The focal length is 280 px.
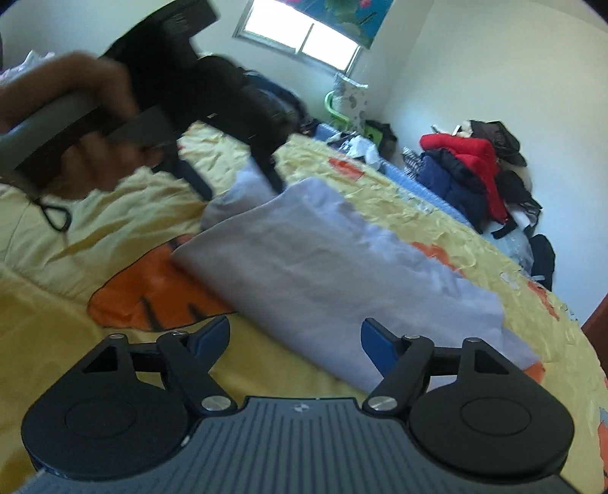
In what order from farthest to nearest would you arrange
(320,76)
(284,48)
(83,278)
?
(320,76) → (284,48) → (83,278)

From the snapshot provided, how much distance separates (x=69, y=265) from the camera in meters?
0.14

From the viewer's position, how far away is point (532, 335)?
311 millimetres

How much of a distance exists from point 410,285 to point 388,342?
19.7cm

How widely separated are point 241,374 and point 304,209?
0.667 ft

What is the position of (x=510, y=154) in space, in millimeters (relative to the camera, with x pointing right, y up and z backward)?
(1244, 586, -1250)

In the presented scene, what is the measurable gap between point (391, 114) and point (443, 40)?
1016mm

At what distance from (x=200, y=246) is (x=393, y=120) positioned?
2755 mm

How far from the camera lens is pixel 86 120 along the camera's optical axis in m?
0.11

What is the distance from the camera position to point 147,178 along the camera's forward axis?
10.31 inches

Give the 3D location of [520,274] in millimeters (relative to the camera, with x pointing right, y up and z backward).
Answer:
(547, -51, -544)

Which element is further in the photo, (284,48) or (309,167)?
(284,48)

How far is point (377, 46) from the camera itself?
2032 mm

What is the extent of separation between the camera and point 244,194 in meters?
0.26

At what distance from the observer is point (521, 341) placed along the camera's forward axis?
0.803ft

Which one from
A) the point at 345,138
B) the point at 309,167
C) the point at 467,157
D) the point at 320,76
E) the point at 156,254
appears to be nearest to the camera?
the point at 156,254

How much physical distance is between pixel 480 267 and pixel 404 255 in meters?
0.24

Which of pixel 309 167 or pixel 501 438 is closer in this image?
pixel 501 438

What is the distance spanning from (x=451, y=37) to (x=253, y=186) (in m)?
2.92

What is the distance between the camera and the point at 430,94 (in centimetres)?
207.7

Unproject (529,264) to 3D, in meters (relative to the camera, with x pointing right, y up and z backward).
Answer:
(1.317, -0.058, -1.225)

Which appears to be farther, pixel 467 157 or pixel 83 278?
pixel 467 157

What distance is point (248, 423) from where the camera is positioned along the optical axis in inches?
1.94
